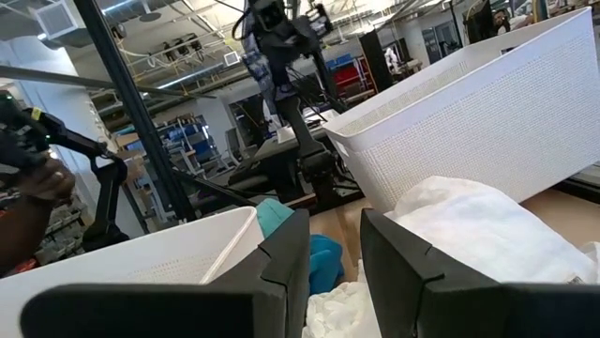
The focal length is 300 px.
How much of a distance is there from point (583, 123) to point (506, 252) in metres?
0.347

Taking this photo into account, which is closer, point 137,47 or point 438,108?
point 438,108

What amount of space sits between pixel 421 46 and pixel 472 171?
5636 millimetres

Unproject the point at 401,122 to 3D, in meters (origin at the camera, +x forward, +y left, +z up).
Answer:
(0.398, -0.128, 0.063)

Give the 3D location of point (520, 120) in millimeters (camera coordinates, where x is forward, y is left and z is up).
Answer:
(412, -298, 69)

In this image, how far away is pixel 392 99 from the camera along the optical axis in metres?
0.669

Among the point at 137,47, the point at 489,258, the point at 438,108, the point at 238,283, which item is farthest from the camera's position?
the point at 137,47

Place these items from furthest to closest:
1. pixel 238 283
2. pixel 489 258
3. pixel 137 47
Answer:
pixel 137 47, pixel 489 258, pixel 238 283

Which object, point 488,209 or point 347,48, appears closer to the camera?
point 488,209

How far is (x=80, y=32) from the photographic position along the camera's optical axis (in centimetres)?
331.5

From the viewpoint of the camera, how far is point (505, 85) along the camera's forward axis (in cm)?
39.4

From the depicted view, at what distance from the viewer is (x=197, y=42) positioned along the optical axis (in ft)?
18.041

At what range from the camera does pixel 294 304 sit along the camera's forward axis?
2.80 inches

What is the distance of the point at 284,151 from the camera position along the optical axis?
1.123 m

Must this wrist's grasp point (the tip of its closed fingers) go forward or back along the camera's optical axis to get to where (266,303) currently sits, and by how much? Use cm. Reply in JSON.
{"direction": "back", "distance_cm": 6.6}

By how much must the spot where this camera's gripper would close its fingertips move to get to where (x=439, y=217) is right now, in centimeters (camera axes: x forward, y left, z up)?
(15.1, -10.6, -2.2)

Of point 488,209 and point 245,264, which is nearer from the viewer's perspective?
point 245,264

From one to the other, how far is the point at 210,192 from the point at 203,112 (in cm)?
519.3

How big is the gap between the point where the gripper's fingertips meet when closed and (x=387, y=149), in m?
0.321

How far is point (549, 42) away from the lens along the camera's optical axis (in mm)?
383

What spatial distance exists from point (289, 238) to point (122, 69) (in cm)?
81.5

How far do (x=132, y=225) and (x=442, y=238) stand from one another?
4.944 metres

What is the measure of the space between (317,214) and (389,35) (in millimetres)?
5484

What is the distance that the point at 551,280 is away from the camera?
20.6 centimetres

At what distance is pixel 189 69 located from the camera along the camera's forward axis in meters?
5.619

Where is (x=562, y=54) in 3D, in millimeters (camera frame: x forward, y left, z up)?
(391, -338, 151)

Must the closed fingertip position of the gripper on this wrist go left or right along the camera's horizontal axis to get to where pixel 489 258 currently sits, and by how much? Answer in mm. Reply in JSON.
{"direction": "right", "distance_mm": 122}
